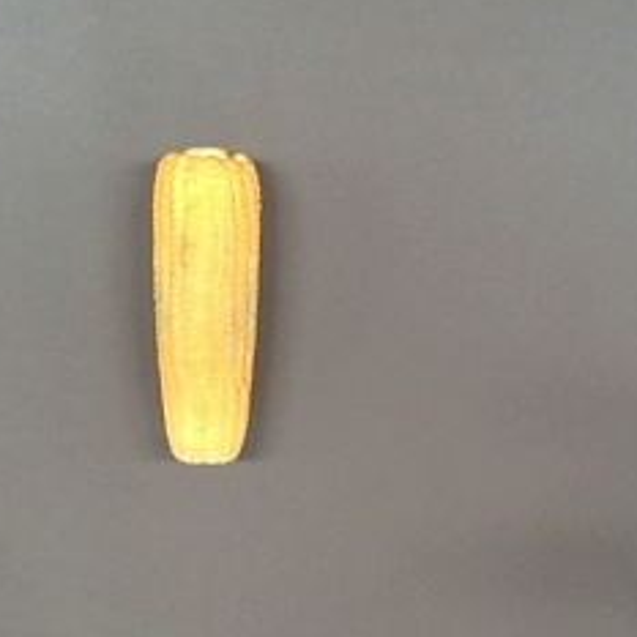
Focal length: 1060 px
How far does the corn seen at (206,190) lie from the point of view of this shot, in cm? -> Depth: 49.2 cm.
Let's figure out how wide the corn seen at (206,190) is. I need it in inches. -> Somewhere near 1.9 in.
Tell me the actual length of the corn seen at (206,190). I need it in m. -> 0.153 m.
